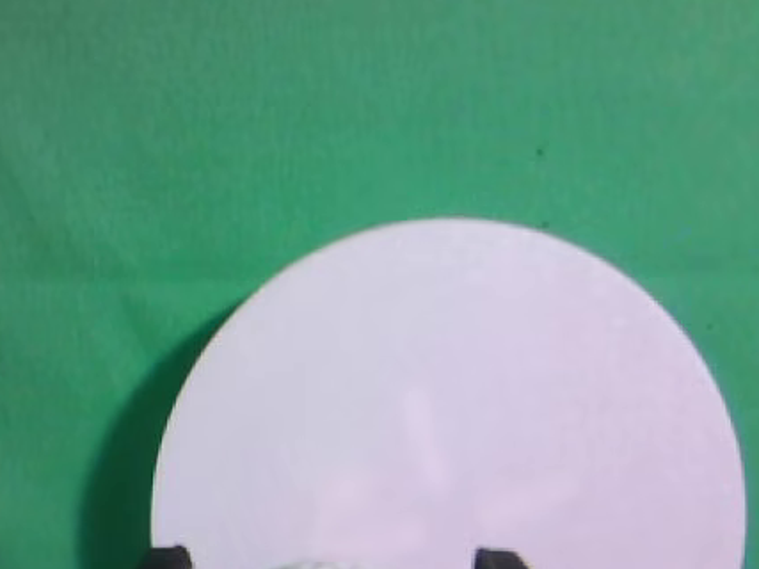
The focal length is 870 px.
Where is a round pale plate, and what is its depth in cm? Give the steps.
Pixel: (447, 388)
Edge pixels: (178, 400), (743, 489)
Span in pixels = sqrt((743 - 178)^2 + (489 - 400)^2) = 572 px
Real span ≈ 11.2 cm
Distance from the camera = focal length * real span / span in pixels = 870 * 11.2 / 572 = 17.0 cm
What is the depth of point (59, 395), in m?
0.195
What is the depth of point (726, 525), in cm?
17.3
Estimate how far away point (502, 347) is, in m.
0.173
